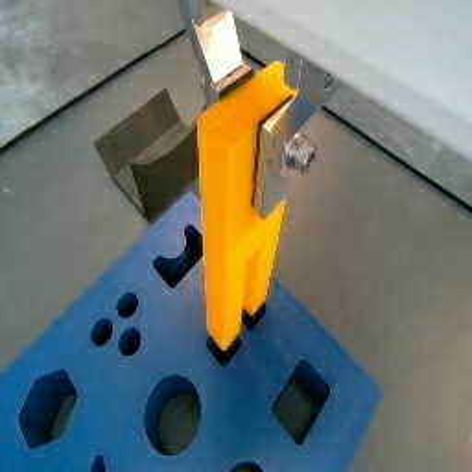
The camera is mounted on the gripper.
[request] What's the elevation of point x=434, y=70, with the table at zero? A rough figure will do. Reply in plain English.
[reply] Its height is 25 centimetres.
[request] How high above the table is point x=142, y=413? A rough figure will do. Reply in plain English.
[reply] It's 5 centimetres up.
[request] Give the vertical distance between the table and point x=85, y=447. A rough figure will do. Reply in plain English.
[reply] Its height is 5 centimetres.
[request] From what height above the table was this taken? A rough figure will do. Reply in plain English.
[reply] The camera is at 29 centimetres.
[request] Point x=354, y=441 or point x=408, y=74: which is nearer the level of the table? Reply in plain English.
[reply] It's point x=354, y=441.
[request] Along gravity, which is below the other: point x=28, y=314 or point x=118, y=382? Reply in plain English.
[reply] It's point x=28, y=314.
